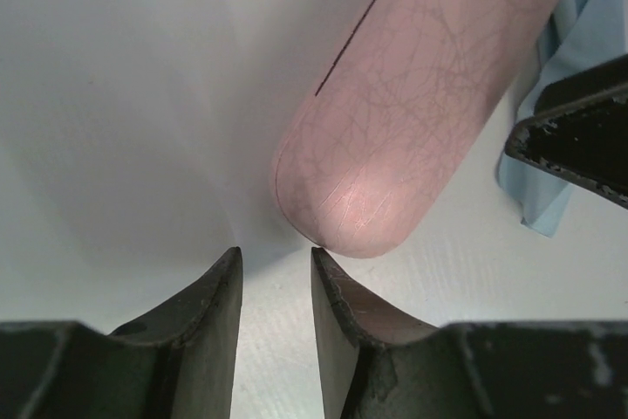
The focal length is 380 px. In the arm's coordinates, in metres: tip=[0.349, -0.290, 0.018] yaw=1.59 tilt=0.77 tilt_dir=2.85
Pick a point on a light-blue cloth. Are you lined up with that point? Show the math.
Light-blue cloth: pixel (582, 38)
Going straight down, the gripper lands at: (271, 251)
Gap right in the picture ≈ 0.138 m
Gap up in the picture ≈ 0.089 m
Picture right, in the arm's axes = (cos(yaw), sin(yaw)) = (cos(1.59), sin(1.59)) = (-0.019, 1.000)
Picture up, in the arm's axes = (-sin(yaw), cos(yaw)) = (-1.000, -0.019)
Move = gap right × picture right + gap up × picture up = 0.138 × (-0.019, 1.000) + 0.089 × (-1.000, -0.019) = (-0.092, 0.136) m
Target = tip + move = (0.349, -0.290) + (-0.092, 0.136) = (0.257, -0.154) m
Length of the move = √((-0.092)² + 0.136²) = 0.164 m
Lined up (within 0.02 m)? 0.164 ≥ 0.02, so no
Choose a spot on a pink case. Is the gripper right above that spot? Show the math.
Pink case: pixel (385, 131)
Going straight down, the gripper lands at: (271, 251)
Gap right in the picture ≈ 0.031 m
Gap up in the picture ≈ 0.047 m
Picture right, in the arm's axes = (cos(yaw), sin(yaw)) = (cos(1.59), sin(1.59)) = (-0.019, 1.000)
Picture up, in the arm's axes = (-sin(yaw), cos(yaw)) = (-1.000, -0.019)
Move = gap right × picture right + gap up × picture up = 0.031 × (-0.019, 1.000) + 0.047 × (-1.000, -0.019) = (-0.048, 0.030) m
Target = tip + move = (0.349, -0.290) + (-0.048, 0.030) = (0.301, -0.260) m
Length of the move = √((-0.048)² + 0.030²) = 0.057 m
Lined up (within 0.02 m)? 0.057 ≥ 0.02, so no
